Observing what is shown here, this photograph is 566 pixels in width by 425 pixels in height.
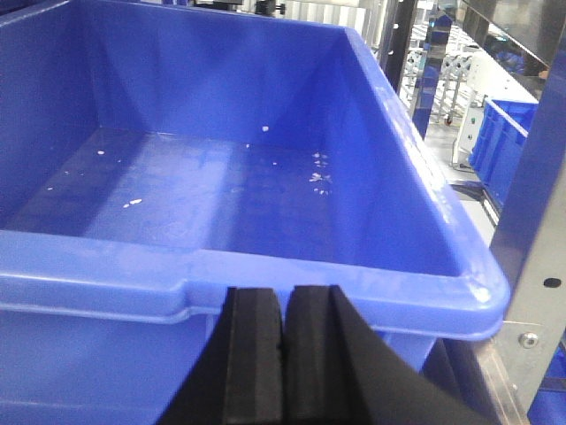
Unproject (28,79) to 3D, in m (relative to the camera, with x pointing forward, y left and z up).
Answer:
(0.426, 0.245, 0.114)

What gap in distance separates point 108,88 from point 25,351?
465 millimetres

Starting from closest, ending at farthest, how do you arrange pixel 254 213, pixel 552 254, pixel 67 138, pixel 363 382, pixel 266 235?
1. pixel 363 382
2. pixel 552 254
3. pixel 266 235
4. pixel 254 213
5. pixel 67 138

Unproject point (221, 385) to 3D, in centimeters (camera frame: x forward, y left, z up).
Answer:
(7.6, 1.1, -3.2)

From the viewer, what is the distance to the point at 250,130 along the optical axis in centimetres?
60.1

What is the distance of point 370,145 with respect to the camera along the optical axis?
0.338 meters

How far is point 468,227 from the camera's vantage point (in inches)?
7.72

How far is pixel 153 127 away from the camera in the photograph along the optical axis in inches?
23.58

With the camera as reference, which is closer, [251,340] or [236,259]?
[251,340]

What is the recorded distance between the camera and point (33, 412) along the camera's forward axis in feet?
0.656

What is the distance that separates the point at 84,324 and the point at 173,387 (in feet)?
0.181

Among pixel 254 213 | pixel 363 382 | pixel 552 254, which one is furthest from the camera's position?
pixel 254 213

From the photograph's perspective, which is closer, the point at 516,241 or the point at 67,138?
the point at 516,241

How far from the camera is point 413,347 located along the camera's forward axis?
0.173 m

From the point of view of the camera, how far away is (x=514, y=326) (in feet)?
1.078

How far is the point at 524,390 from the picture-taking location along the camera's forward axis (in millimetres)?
352

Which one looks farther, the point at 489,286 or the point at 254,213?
the point at 254,213

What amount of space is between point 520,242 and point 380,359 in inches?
11.00

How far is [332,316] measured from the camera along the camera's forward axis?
96 mm

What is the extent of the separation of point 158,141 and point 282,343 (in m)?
0.532

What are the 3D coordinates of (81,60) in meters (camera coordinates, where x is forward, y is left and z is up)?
(0.534, 0.243, 0.166)

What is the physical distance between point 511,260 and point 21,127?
1.451 ft

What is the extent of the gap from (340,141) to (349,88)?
5.8 centimetres
